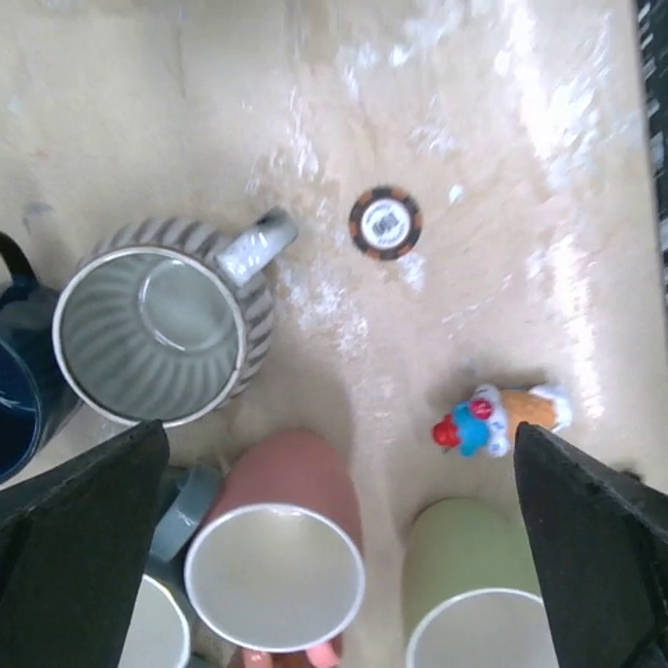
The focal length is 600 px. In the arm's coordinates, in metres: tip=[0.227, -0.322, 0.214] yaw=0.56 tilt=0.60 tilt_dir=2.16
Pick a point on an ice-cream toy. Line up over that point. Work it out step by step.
Ice-cream toy: at (483, 418)
Spot straight below the gripper: (360, 298)
Error right in the picture: about 0.067 m
Error up in the picture: about -0.057 m
Picture right, in the arm's axes = (cos(yaw), sin(yaw)) = (cos(0.56), sin(0.56)) = (0.847, 0.531)
Picture up, in the arm's axes = (-sin(yaw), cos(yaw)) = (-0.531, 0.847)
Move = error right * picture right + error up * picture up = 0.067 * (0.847, 0.531) + (-0.057) * (-0.531, 0.847) = (0.087, -0.013) m
Target = tip + move = (0.227, -0.322) + (0.087, -0.013) = (0.314, -0.335) m
Length of the move = sqrt(0.087^2 + (-0.013)^2) = 0.088 m
Lined up to begin with (within 0.02 m)? 0.088 >= 0.02, so no
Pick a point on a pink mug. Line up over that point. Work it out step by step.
Pink mug: at (274, 581)
Spot straight below the gripper: (360, 298)
Error right in the picture: about -0.039 m
Error up in the picture: about -0.126 m
Picture right, in the arm's axes = (cos(yaw), sin(yaw)) = (cos(0.56), sin(0.56)) = (0.847, 0.531)
Picture up, in the arm's axes = (-sin(yaw), cos(yaw)) = (-0.531, 0.847)
Move = error right * picture right + error up * picture up = -0.039 * (0.847, 0.531) + (-0.126) * (-0.531, 0.847) = (0.034, -0.127) m
Target = tip + move = (0.227, -0.322) + (0.034, -0.127) = (0.261, -0.449) m
Length of the move = sqrt(0.034^2 + (-0.127)^2) = 0.131 m
Lined up to begin with (within 0.02 m)? 0.131 >= 0.02, so no
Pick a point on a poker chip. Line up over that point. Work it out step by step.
Poker chip: at (386, 221)
Spot straight below the gripper: (360, 298)
Error right in the picture: about 0.013 m
Error up in the picture: about 0.044 m
Picture right, in the arm's axes = (cos(yaw), sin(yaw)) = (cos(0.56), sin(0.56)) = (0.847, 0.531)
Picture up, in the arm's axes = (-sin(yaw), cos(yaw)) = (-0.531, 0.847)
Move = error right * picture right + error up * picture up = 0.013 * (0.847, 0.531) + 0.044 * (-0.531, 0.847) = (-0.012, 0.044) m
Target = tip + move = (0.227, -0.322) + (-0.012, 0.044) = (0.215, -0.278) m
Length of the move = sqrt((-0.012)^2 + 0.044^2) = 0.046 m
Lined up to begin with (within 0.02 m)? 0.046 >= 0.02, so no
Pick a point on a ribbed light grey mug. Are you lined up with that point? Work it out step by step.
Ribbed light grey mug: at (164, 309)
Spot straight below the gripper: (360, 298)
Error right in the picture: about -0.110 m
Error up in the picture: about -0.006 m
Picture right, in the arm's axes = (cos(yaw), sin(yaw)) = (cos(0.56), sin(0.56)) = (0.847, 0.531)
Picture up, in the arm's axes = (-sin(yaw), cos(yaw)) = (-0.531, 0.847)
Move = error right * picture right + error up * picture up = -0.110 * (0.847, 0.531) + (-0.006) * (-0.531, 0.847) = (-0.090, -0.063) m
Target = tip + move = (0.227, -0.322) + (-0.090, -0.063) = (0.137, -0.385) m
Length of the move = sqrt((-0.090)^2 + (-0.063)^2) = 0.110 m
Lined up (within 0.02 m)? 0.110 >= 0.02, so no
